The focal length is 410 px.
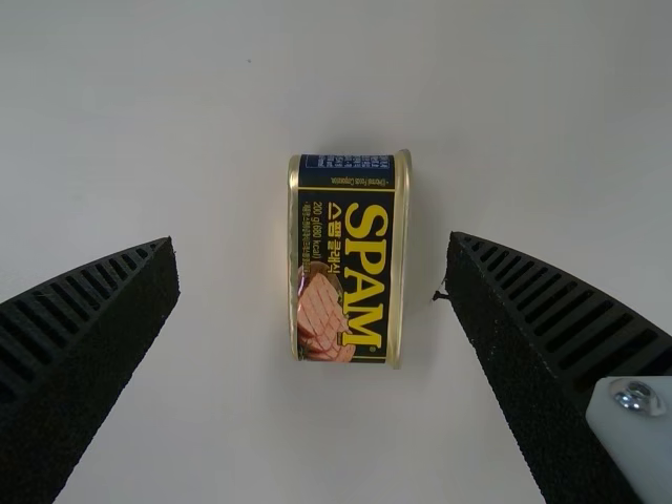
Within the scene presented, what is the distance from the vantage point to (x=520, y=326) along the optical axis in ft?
0.27

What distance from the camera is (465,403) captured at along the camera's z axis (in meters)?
0.25

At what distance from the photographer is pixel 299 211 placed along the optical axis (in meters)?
0.17

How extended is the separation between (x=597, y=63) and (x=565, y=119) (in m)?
0.03

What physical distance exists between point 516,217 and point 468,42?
0.10 meters

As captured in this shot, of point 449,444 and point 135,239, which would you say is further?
point 449,444

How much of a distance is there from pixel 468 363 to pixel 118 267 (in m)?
0.20

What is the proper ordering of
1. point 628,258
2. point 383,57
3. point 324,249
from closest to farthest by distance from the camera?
point 324,249
point 383,57
point 628,258

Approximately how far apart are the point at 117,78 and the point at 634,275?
30.7 cm

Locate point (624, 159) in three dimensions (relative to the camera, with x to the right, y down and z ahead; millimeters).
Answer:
(159, -51, 226)

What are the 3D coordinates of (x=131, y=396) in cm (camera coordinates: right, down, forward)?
(-12.0, 8.5, 24.0)

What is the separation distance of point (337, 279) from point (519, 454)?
18.1 centimetres

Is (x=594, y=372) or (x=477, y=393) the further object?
(x=477, y=393)

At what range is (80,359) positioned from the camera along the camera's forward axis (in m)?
0.08

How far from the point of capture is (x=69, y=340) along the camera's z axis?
0.249 ft

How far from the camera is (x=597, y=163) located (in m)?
0.23

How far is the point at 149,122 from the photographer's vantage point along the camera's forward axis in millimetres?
214

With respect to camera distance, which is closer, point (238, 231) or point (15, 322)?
point (15, 322)

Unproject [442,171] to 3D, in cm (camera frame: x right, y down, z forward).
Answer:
(5.7, -4.3, 22.4)

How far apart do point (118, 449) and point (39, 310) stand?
21.0 cm

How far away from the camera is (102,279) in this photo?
0.309 feet

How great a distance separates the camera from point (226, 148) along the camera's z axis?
0.22 meters

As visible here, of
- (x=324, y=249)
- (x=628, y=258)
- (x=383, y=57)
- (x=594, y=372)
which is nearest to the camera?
(x=594, y=372)
